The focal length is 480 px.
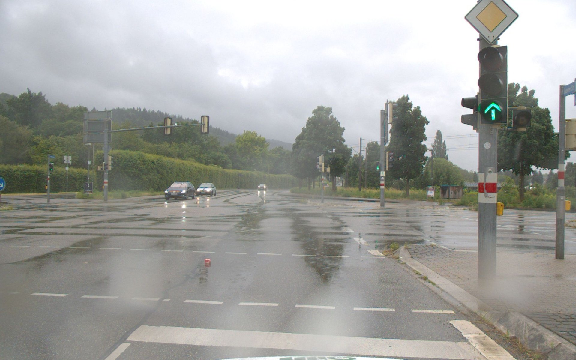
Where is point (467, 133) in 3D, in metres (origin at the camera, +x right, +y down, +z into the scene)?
(2.82, -0.66, 7.82)

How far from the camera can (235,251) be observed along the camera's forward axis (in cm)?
1027

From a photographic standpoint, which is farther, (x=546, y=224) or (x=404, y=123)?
(x=404, y=123)

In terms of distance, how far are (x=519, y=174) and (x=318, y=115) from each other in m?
21.3

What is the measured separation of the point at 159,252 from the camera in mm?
10156

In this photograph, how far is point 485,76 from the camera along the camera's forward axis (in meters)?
7.44

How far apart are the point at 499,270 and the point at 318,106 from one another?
47.7m

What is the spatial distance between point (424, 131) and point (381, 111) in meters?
15.5

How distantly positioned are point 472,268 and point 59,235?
10429 millimetres

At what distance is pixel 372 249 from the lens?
419 inches

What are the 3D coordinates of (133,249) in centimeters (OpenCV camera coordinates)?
(-340, 147, 1034)

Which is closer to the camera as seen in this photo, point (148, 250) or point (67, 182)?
point (148, 250)

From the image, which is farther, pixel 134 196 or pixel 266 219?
pixel 134 196

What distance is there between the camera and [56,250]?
10.3m

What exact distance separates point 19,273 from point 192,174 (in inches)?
2428

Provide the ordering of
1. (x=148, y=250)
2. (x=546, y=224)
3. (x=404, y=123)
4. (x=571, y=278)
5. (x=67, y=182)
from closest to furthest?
1. (x=571, y=278)
2. (x=148, y=250)
3. (x=546, y=224)
4. (x=404, y=123)
5. (x=67, y=182)

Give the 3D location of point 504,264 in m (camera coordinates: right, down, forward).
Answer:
(3.91, 1.53, 8.95)

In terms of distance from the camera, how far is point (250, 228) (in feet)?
50.3

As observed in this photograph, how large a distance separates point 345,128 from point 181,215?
3635 cm

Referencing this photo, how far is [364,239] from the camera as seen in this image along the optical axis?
12.6 m

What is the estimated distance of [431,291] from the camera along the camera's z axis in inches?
264

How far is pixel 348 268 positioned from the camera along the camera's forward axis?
27.5 feet

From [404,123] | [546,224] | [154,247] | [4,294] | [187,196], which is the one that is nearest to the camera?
[4,294]
